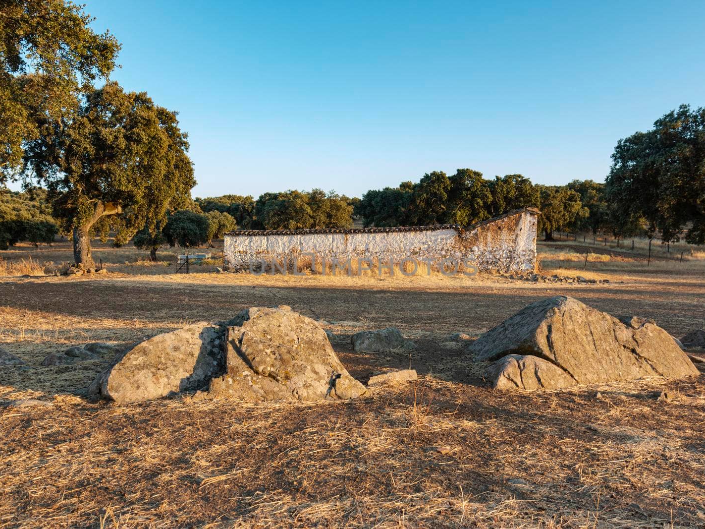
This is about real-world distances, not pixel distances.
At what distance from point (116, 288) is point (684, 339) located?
16427 mm

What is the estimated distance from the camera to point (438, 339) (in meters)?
7.77

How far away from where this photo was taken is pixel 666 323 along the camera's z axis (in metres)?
9.75

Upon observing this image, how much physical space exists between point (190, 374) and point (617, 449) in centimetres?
427

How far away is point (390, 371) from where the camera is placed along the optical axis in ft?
18.4

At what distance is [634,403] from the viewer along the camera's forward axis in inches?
184

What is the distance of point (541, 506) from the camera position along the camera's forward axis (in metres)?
2.71

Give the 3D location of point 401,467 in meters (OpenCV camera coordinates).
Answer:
(0.37, 1.54, 3.23)

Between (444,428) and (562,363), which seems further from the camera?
(562,363)

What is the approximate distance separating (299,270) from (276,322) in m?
17.8

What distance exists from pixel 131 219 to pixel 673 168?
91.0 feet

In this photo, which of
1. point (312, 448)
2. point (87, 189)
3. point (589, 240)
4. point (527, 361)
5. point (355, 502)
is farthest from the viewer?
point (589, 240)

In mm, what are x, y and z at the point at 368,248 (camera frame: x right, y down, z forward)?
(893, -901, 23580)

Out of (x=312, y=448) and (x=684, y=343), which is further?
(x=684, y=343)

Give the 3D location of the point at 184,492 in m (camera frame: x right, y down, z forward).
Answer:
(-1.13, 1.52, 2.88)

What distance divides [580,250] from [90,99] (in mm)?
42555

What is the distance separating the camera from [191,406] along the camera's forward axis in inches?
173

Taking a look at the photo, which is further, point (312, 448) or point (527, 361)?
point (527, 361)

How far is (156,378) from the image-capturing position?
4661 mm

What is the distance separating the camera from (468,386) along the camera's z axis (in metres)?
5.14

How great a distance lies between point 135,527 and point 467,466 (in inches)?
89.2

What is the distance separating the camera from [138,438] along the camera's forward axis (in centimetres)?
368

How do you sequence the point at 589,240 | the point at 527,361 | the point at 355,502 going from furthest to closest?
the point at 589,240 > the point at 527,361 > the point at 355,502
